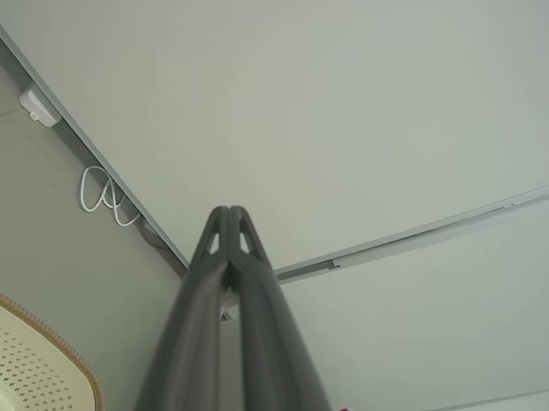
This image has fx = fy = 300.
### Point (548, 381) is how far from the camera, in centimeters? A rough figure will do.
140

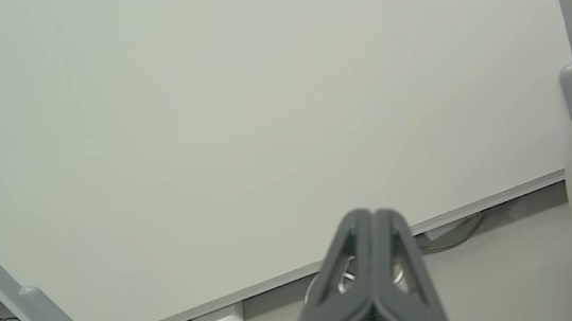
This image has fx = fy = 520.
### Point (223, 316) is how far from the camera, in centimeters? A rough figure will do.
98

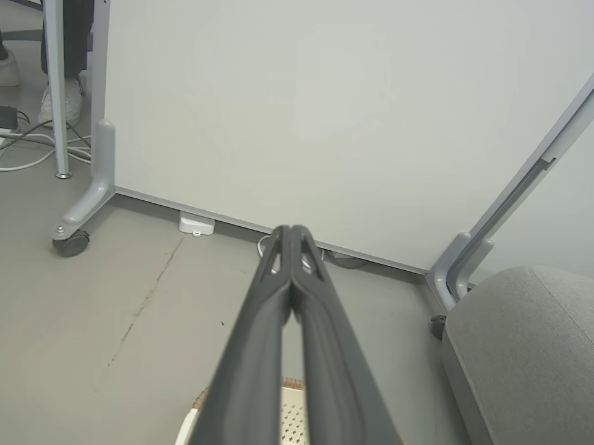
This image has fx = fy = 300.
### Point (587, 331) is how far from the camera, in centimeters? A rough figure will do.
45

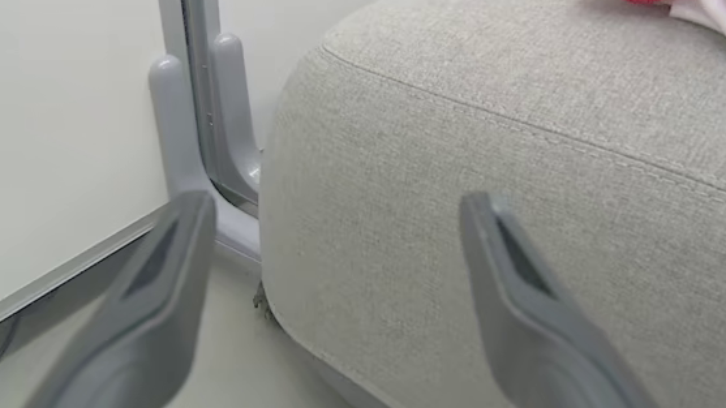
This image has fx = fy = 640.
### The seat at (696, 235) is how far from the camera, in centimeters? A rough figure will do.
27

